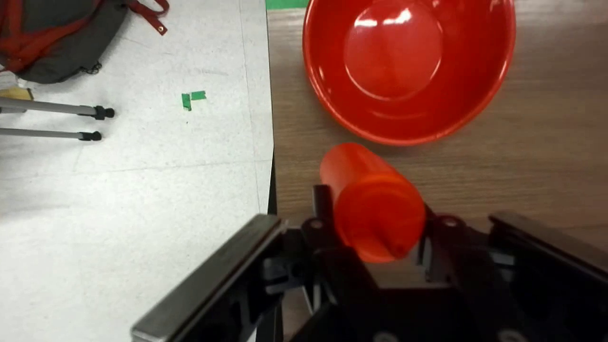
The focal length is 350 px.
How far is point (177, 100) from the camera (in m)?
1.010
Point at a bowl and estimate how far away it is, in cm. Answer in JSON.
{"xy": [408, 57], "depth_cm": 31.7}
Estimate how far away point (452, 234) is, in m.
0.121
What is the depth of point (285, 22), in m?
0.317
